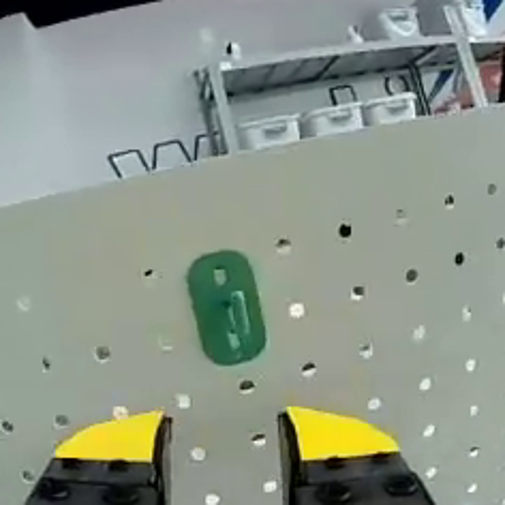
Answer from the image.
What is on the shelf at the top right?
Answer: There are white plastic bins on the shelf.
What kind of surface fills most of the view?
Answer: It is a pale grey board perforated with rows of round holes.
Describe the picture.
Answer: A gripper with yellow-tipped fingers faces a pale pegboard holding a green rounded plate with a hook, with a metal shelf of white bins behind it.
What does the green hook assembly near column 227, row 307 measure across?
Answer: It measures about 0.025 meters.
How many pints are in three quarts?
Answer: There are six pints in three quarts.
